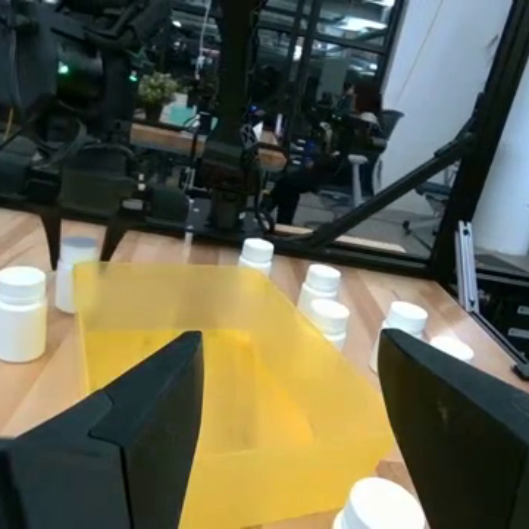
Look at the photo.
tool-frame move to the yellow basket near (x=297, y=418) - right by 25 millimeters; down by 191 millimeters; forward by 227 millimeters
remaining end effector advance to the bottle near (x=19, y=306) - 236 millimeters
fingertip-to-bottle near (x=19, y=306) lateral offset - left by 191 millimeters
